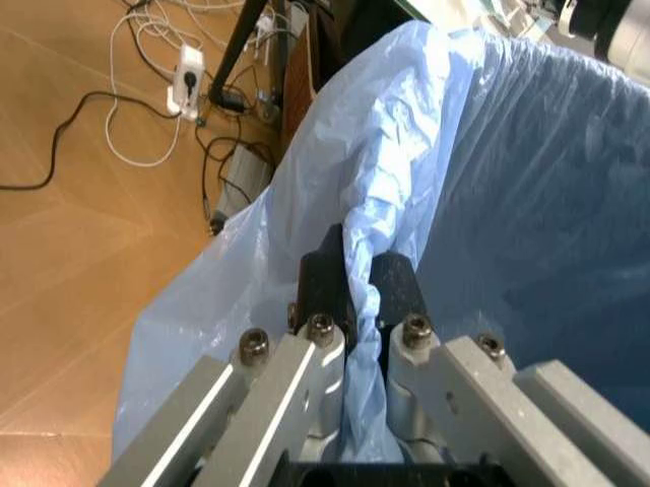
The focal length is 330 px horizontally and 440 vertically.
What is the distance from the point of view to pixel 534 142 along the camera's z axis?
17.8 cm

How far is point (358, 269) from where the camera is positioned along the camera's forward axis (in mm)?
104

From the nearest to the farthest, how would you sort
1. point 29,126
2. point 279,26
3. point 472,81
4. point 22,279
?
1. point 472,81
2. point 22,279
3. point 29,126
4. point 279,26

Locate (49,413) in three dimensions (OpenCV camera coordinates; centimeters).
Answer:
(-51.3, 23.8, 60.9)

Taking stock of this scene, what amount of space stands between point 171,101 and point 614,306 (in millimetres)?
1161

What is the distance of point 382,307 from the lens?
9.9 cm

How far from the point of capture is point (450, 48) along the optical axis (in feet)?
0.447

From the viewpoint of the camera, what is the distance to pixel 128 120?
3.187ft

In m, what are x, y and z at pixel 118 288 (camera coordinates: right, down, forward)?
(-0.480, 0.079, 0.765)

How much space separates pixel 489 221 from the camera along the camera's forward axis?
20.4 cm

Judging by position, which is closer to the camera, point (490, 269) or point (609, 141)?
point (609, 141)

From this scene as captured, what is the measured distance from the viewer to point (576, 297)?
20.1 cm

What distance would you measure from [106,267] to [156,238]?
0.132 m

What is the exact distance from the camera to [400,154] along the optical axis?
116mm

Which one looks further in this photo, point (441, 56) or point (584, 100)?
point (584, 100)

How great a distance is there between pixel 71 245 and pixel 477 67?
0.885 metres

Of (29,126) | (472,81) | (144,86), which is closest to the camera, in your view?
(472,81)

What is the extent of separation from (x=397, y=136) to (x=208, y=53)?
4.566 ft

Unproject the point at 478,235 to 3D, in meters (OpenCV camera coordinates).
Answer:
(0.100, -0.004, 0.209)

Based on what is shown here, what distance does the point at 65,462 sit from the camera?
1.949 ft

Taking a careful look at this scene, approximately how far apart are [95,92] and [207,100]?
1.065 feet

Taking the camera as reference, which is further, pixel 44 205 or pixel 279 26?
pixel 279 26

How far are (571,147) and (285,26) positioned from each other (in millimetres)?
1561
